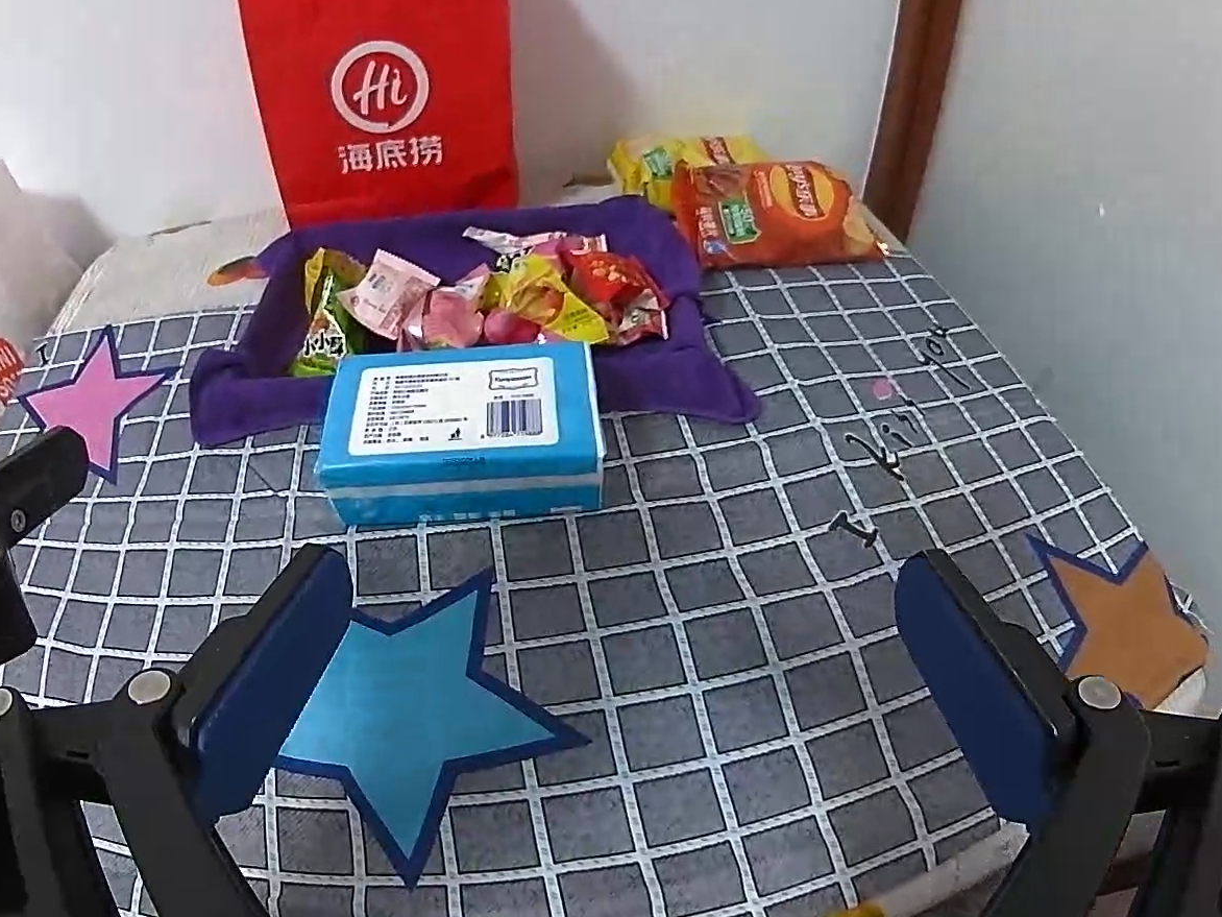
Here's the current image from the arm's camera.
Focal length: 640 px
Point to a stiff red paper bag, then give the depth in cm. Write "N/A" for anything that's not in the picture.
(384, 86), 46.9 cm
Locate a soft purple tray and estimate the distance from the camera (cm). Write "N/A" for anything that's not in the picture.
(238, 399), 37.4 cm
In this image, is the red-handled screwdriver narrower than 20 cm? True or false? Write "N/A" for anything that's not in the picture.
N/A
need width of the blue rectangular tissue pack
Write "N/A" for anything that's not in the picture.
About 9.9 cm
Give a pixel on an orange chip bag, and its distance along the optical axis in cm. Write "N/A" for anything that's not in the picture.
(770, 216), 54.3 cm
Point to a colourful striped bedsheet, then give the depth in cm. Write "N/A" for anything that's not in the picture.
N/A
